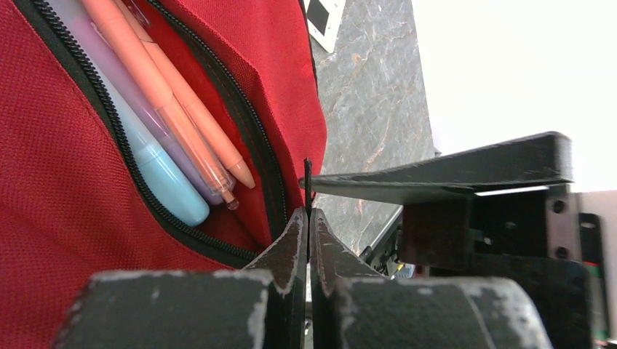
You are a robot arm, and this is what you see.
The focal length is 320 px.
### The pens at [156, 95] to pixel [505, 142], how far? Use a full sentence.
Taking depth into account, the pens at [156, 95] and pixel [505, 142] are 15.9 centimetres apart.

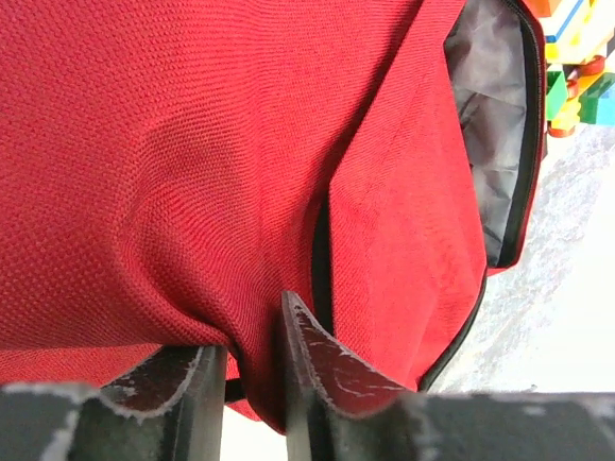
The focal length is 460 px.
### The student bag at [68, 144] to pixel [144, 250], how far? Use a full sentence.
Taking depth into account, the student bag at [68, 144] and pixel [144, 250] are 2.7 centimetres apart.

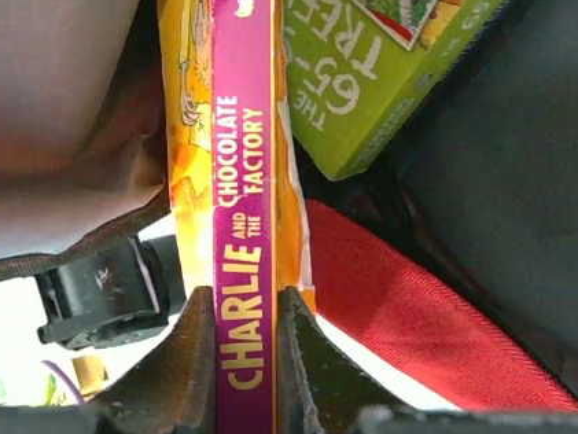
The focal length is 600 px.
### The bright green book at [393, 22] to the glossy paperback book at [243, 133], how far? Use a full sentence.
Taking depth into account, the bright green book at [393, 22] and the glossy paperback book at [243, 133] are 10.7 centimetres apart.

